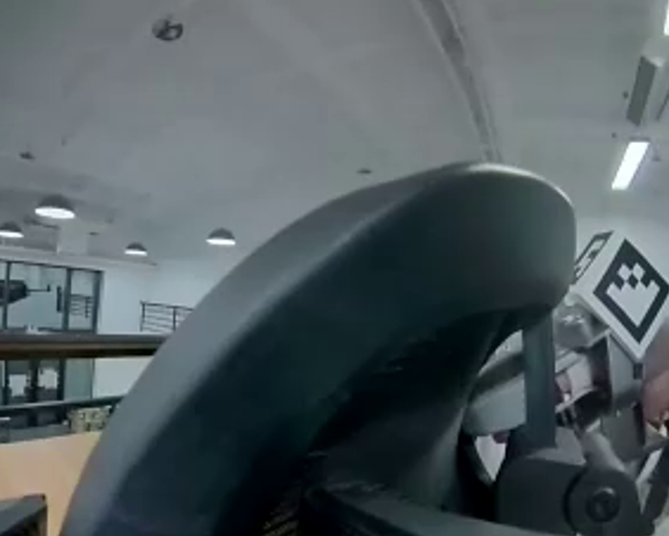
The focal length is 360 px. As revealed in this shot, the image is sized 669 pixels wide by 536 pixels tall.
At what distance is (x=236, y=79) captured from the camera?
11.334 ft

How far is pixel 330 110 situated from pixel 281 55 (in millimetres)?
1067

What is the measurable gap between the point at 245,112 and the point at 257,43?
1.117m

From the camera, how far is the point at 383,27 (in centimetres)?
293.0

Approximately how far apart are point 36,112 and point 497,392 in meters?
4.792

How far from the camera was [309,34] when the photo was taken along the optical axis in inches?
117.10

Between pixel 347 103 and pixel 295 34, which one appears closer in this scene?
pixel 295 34

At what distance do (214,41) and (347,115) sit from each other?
1.826 metres

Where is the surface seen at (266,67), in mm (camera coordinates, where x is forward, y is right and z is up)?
(3347, -518, 1947)

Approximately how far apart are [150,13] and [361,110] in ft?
8.156

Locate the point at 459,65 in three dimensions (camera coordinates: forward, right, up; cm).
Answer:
(334.2, 122.5, 181.4)

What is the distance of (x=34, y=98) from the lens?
112.03 inches

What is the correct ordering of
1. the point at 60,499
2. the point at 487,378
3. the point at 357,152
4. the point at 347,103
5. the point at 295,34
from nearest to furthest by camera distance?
the point at 487,378 < the point at 60,499 < the point at 295,34 < the point at 347,103 < the point at 357,152

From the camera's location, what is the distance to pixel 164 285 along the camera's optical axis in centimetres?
731.5

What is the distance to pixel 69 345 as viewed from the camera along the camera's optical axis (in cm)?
88.6

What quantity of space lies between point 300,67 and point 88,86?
213.8cm

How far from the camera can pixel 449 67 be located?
132.97 inches

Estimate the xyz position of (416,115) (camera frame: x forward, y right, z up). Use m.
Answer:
(4.329, 0.999, 1.731)

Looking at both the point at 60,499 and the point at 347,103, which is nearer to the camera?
the point at 60,499

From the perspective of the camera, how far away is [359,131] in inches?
183.70

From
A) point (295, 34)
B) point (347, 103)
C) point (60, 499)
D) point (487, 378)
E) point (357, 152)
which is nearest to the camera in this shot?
point (487, 378)

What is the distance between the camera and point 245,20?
269.9cm

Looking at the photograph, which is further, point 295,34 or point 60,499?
point 295,34
